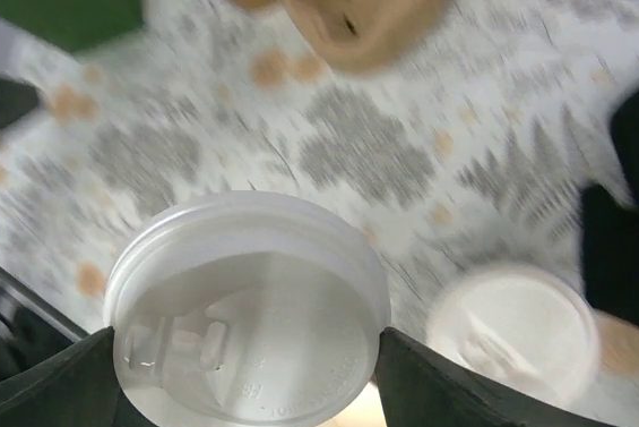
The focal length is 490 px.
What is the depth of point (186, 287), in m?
0.127
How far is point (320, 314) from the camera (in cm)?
13.4
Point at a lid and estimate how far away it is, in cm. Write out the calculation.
Location: (247, 310)
Opposite edges: (104, 315), (389, 315)
Size in the image = 389 - 104 = 285 px
Actual size ≈ 8.1 cm
Depth = focal length * actual size / size in the image = 490 * 8.1 / 285 = 13.9 cm
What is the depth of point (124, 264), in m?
0.134
